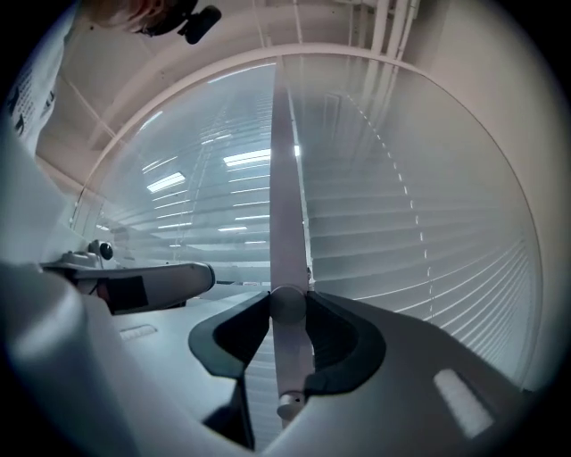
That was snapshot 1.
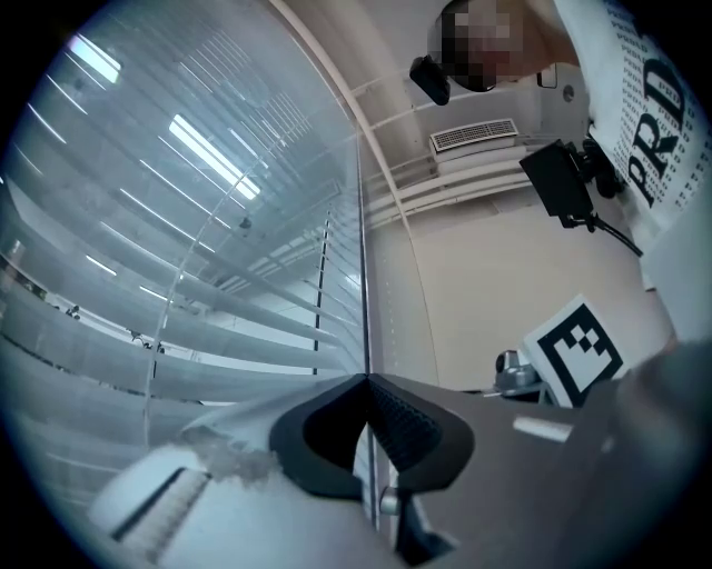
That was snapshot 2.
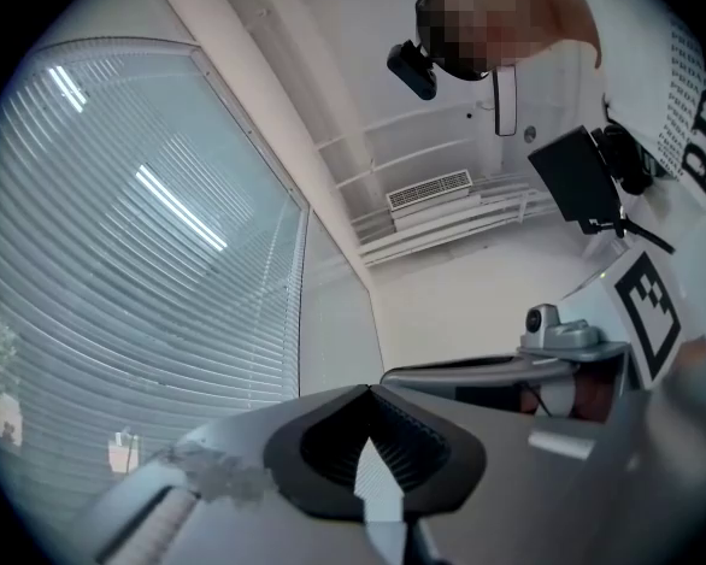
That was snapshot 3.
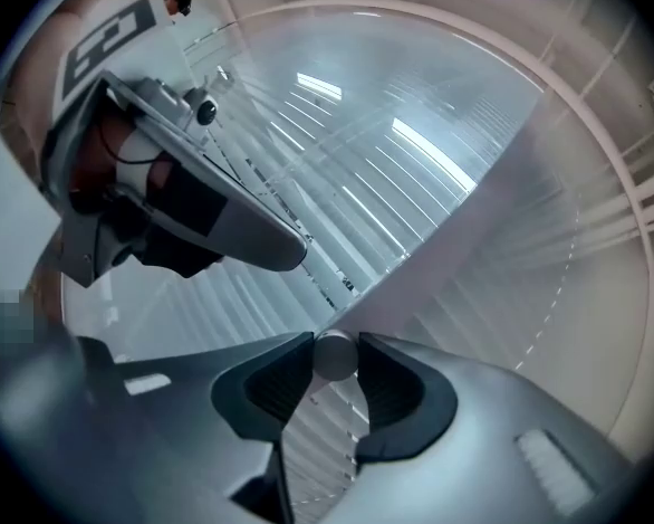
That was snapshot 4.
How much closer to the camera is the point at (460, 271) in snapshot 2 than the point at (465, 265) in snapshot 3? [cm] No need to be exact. 49cm
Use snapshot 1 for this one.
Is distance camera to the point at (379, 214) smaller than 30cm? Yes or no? Yes
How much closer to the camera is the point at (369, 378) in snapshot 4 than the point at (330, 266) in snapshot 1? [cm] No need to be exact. 6cm
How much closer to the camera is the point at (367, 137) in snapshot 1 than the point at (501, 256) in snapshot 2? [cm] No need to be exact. 131cm
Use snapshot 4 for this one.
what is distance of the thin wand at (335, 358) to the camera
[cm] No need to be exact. Roughly 10cm
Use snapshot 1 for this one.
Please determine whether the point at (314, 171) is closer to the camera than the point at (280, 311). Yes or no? No
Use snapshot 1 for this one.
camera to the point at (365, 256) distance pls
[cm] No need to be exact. Roughly 15cm
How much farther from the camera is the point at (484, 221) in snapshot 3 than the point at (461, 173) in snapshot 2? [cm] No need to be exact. 51cm
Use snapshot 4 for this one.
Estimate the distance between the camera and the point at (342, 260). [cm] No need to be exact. Roughly 17cm
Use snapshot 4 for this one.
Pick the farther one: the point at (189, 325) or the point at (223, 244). The point at (189, 325)
